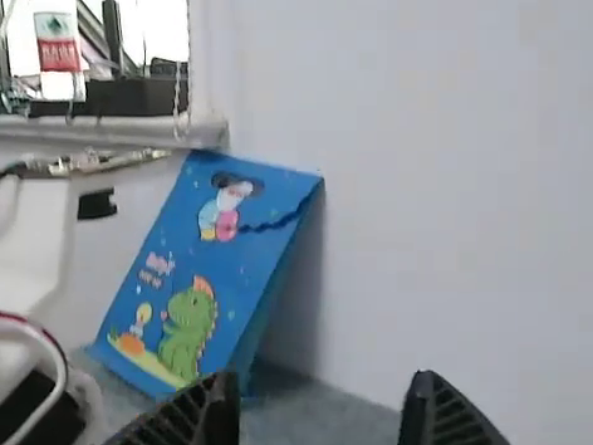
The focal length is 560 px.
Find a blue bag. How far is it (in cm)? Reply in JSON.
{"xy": [185, 318], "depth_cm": 56.5}
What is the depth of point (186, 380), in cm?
53.5
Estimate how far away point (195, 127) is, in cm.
61.7
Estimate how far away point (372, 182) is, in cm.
51.8
